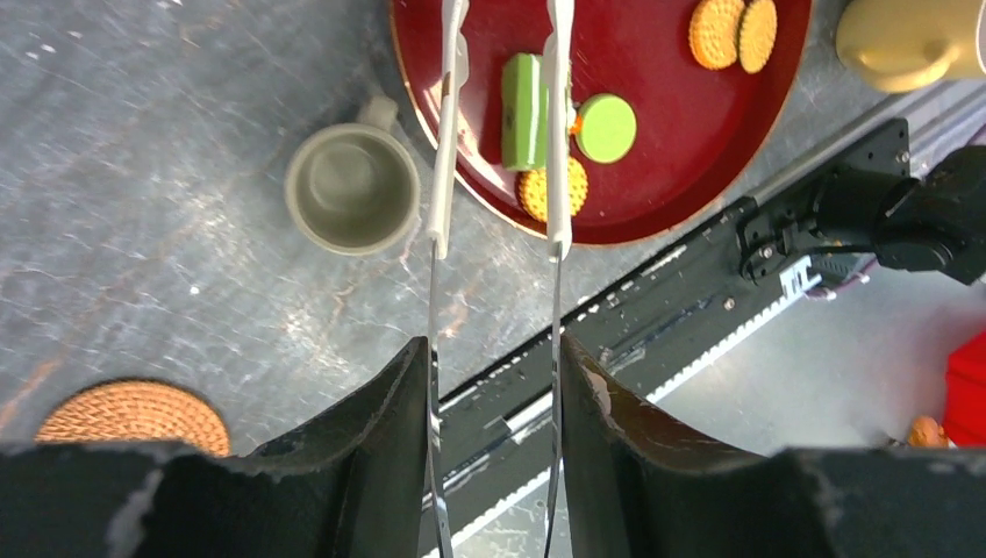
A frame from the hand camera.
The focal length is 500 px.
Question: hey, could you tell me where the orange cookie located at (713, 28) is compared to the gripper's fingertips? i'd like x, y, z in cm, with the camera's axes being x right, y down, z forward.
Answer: (14.8, -19.2, 19.3)

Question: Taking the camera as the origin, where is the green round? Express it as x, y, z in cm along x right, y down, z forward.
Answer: (7.3, -10.0, 34.3)

